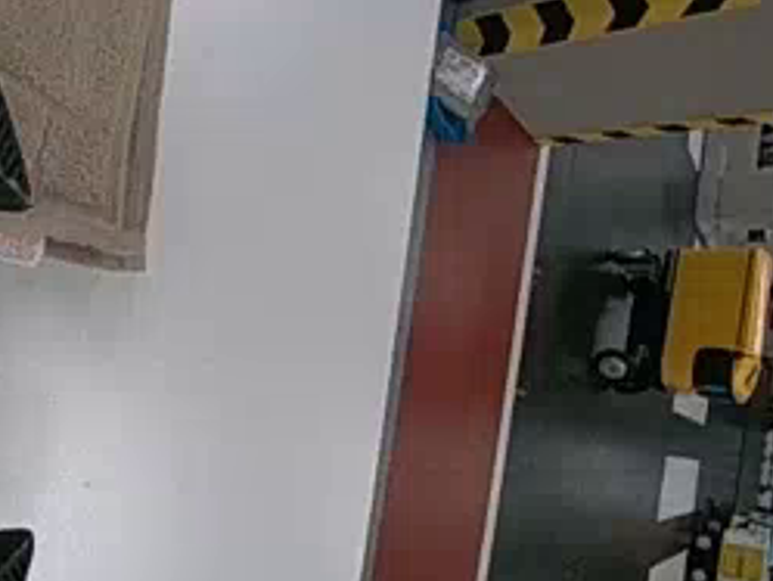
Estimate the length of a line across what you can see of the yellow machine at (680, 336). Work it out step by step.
True span ≈ 72.9 cm
Edges: (675, 389), (689, 250)
Span in pixels = √((689 - 675)² + (389 - 250)²) = 140 px
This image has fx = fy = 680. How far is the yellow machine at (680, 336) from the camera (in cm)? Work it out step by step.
Distance = focal length × true span / span in pixels = 680 × 72.9 / 140 = 354.1 cm
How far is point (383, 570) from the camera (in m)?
2.125
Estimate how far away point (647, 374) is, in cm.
359.6
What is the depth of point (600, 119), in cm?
240.0
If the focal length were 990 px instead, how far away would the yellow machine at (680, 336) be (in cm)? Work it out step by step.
Distance = focal length × true span / span in pixels = 990 × 72.9 / 140 = 515.5 cm
